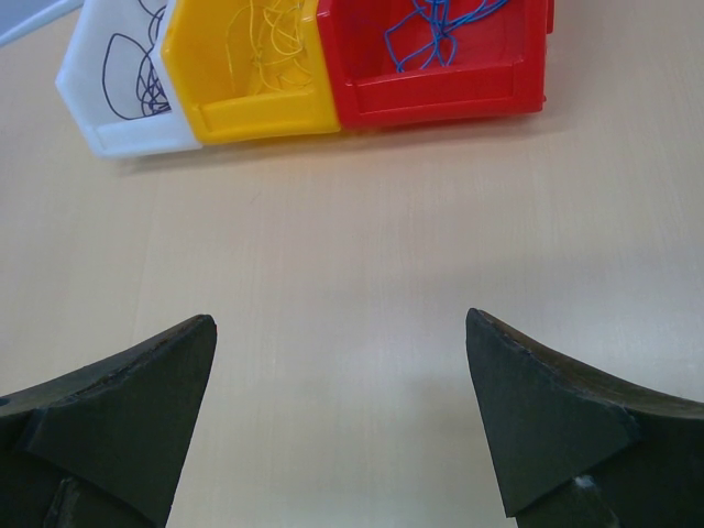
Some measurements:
**Question:** Range to point (134, 290)?
**Answer:** About 352 millimetres from the camera.

**Question:** please estimate depth for point (565, 409)
**Answer:** Its depth is about 80 millimetres.

**Question:** closer to camera: point (579, 248) or point (248, 495)?
**Answer:** Looks like point (579, 248).

